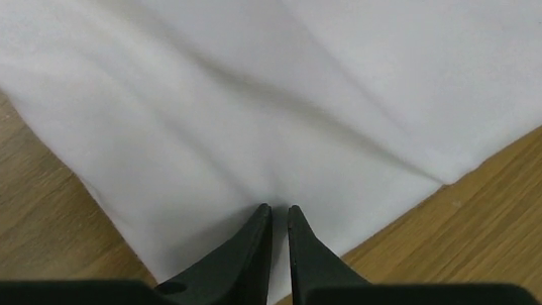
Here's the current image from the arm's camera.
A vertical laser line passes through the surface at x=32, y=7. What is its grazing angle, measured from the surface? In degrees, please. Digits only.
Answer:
83
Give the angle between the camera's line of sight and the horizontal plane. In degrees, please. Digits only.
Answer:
67
